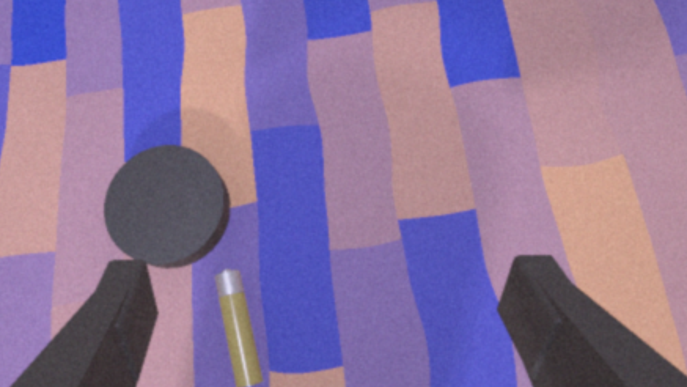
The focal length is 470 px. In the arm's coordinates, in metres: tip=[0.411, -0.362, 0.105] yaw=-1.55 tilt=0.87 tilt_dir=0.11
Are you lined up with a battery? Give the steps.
Battery: at (238, 329)
Spot straight below the gripper: (332, 302)
Offset right in the picture ≈ -0.036 m
Offset up in the picture ≈ -0.010 m
Picture right, in the arm's axes = (cos(yaw), sin(yaw)) = (cos(-1.55), sin(-1.55)) = (0.021, -1.000)
Picture up, in the arm's axes = (-sin(yaw), cos(yaw)) = (1.000, 0.021)
Move = offset right × picture right + offset up × picture up = -0.036 × (0.021, -1.000) + (-0.010) × (1.000, 0.021) = (-0.011, 0.036) m
Goal = tip + move = (0.411, -0.362) + (-0.011, 0.036) = (0.400, -0.326) m
Length of the move = √((-0.011)² + 0.036²) = 0.038 m
Lined up (within 0.02 m)? 0.038 ≥ 0.02, so no
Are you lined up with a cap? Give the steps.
Cap: at (167, 206)
Spot straight below the gripper: (332, 302)
Offset right in the picture ≈ -0.066 m
Offset up in the picture ≈ 0.039 m
Picture right, in the arm's axes = (cos(yaw), sin(yaw)) = (cos(-1.55), sin(-1.55)) = (0.021, -1.000)
Picture up, in the arm's axes = (-sin(yaw), cos(yaw)) = (1.000, 0.021)
Move = offset right × picture right + offset up × picture up = -0.066 × (0.021, -1.000) + 0.039 × (1.000, 0.021) = (0.038, 0.067) m
Goal = tip + move = (0.411, -0.362) + (0.038, 0.067) = (0.449, -0.295) m
Length of the move = √(0.038² + 0.067²) = 0.077 m
Lined up (within 0.02 m)? 0.077 ≥ 0.02, so no
